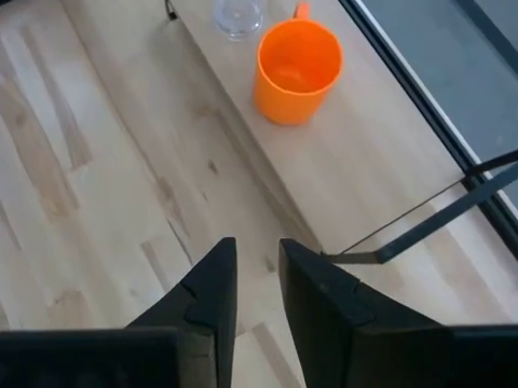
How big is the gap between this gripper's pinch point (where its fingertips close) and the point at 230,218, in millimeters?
338

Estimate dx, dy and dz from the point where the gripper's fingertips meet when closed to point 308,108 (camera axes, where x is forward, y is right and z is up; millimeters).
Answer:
(265, 49, 108)

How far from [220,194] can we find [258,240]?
75 millimetres

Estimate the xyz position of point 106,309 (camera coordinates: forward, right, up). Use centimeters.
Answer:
(40.7, -18.3, -13.9)

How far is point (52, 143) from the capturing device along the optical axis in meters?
0.443

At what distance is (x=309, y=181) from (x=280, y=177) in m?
0.034

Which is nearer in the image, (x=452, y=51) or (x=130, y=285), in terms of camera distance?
(x=130, y=285)

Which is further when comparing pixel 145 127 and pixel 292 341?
pixel 145 127

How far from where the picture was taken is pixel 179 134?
463 millimetres

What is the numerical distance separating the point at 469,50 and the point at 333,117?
1.443m

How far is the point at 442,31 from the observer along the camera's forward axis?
5.061ft

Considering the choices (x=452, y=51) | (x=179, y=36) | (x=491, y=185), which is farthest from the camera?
(x=452, y=51)

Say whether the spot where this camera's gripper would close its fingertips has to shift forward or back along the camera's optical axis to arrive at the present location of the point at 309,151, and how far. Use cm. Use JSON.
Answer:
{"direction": "forward", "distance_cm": 31.6}

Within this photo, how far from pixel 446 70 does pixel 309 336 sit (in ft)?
5.573

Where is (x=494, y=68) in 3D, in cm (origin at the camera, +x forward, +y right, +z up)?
(152.3, 97.6, 52.2)

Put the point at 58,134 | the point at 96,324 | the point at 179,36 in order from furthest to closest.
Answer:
1. the point at 179,36
2. the point at 58,134
3. the point at 96,324

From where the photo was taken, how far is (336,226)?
1.346ft

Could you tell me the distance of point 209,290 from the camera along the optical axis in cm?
7.0

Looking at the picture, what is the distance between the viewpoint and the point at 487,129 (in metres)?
1.456

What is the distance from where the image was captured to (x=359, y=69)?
0.454 m

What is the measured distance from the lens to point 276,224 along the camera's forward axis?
0.450 meters

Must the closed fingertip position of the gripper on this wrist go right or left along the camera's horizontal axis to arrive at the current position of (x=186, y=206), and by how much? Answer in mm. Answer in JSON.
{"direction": "left", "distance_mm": 95}

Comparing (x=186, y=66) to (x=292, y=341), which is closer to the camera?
(x=292, y=341)

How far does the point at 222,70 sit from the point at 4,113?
0.301 metres

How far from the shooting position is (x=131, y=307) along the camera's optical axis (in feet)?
1.348

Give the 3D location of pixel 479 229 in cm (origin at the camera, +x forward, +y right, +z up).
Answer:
(47.2, 28.3, -4.5)

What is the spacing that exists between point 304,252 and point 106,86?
0.463m
